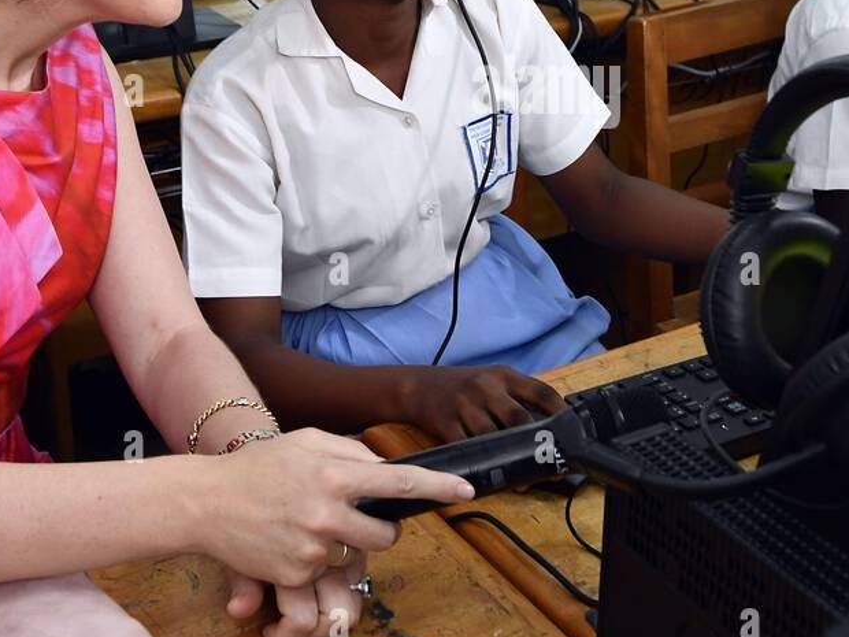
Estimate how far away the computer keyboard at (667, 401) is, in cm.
112.4
